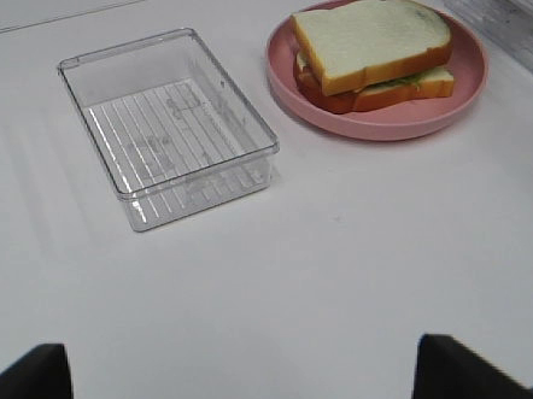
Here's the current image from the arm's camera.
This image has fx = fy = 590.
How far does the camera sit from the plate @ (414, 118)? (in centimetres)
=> Roughly 54.9 centimetres.
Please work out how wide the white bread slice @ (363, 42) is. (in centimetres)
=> 13.7 centimetres or so.
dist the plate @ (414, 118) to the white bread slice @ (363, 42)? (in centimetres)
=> I get 8.3 centimetres.
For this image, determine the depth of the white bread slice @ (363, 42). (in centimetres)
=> Around 54.5 centimetres.
